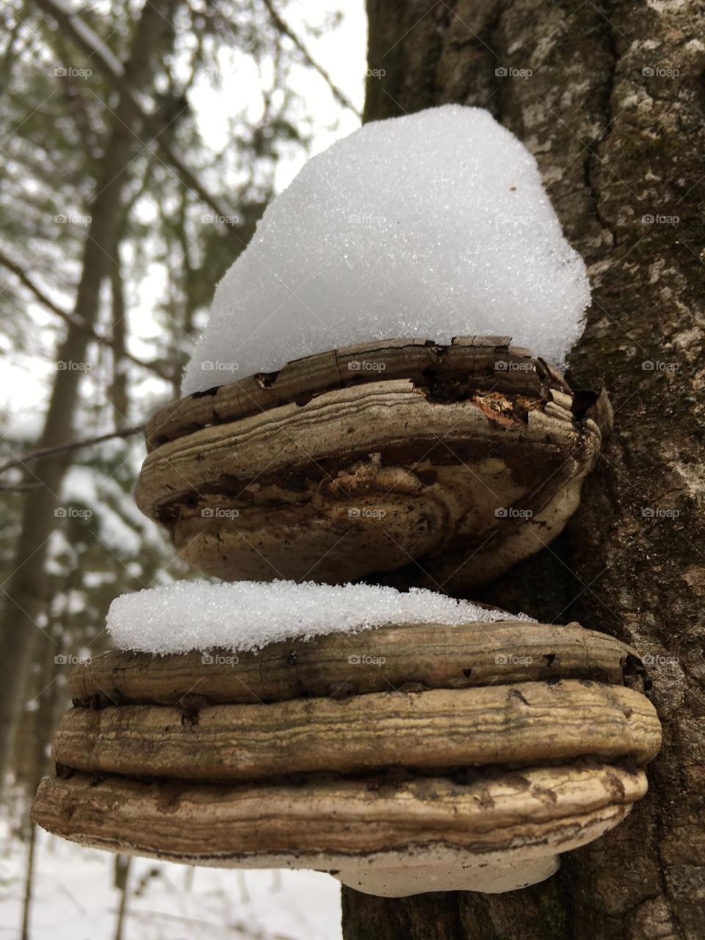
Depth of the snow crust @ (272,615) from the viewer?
22.1 cm.
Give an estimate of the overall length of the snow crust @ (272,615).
10.5 cm.
